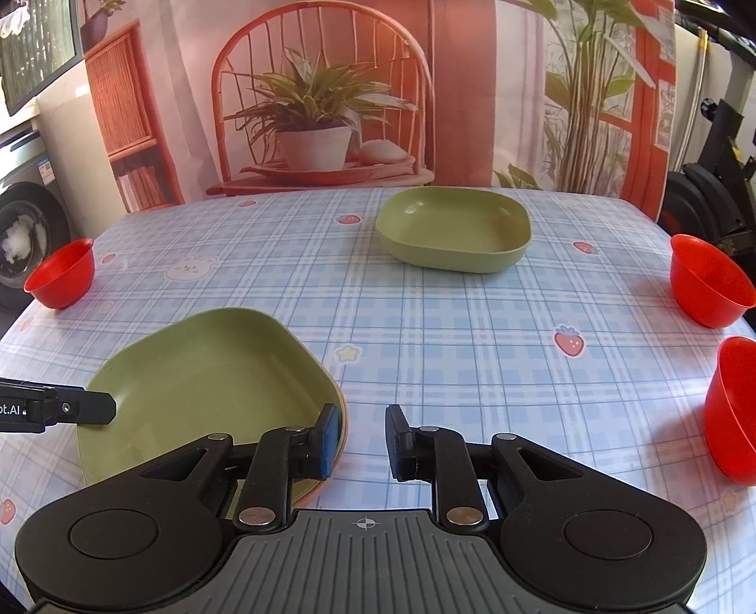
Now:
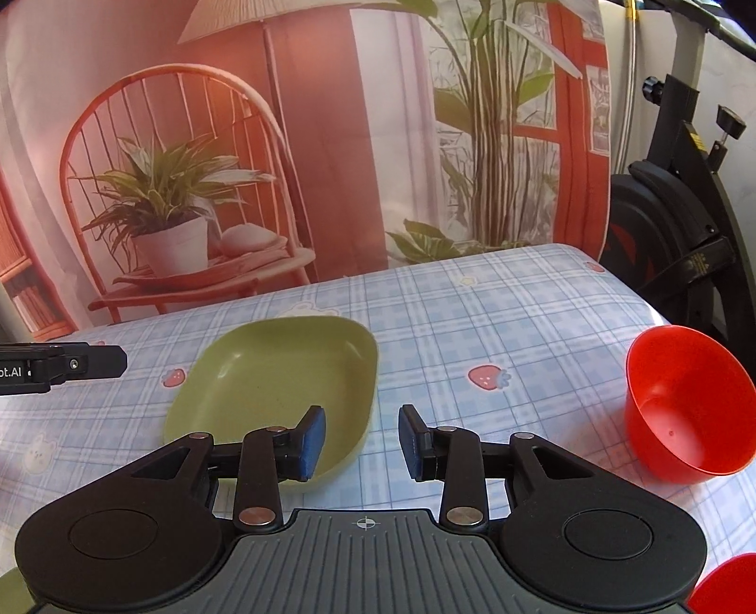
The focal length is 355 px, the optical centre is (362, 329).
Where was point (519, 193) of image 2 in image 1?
[597, 165]
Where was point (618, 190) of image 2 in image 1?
[672, 184]
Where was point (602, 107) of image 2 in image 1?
[667, 113]
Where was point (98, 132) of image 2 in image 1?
[265, 39]
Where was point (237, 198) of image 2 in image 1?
[383, 118]
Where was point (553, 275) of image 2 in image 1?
[621, 215]
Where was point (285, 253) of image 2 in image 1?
[410, 170]
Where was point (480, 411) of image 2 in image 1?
[583, 262]
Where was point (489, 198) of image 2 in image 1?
[574, 163]
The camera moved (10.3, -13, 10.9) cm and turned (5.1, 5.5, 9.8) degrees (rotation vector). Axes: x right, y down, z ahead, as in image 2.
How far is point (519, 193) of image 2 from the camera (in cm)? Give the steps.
Same point in image 1: (597, 165)
Lens distortion: too large to triangulate
Depth by eye ≈ 48.1 cm
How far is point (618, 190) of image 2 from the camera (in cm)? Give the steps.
Same point in image 1: (672, 184)
Lens distortion: too large to triangulate
Depth by eye ≈ 52.4 cm
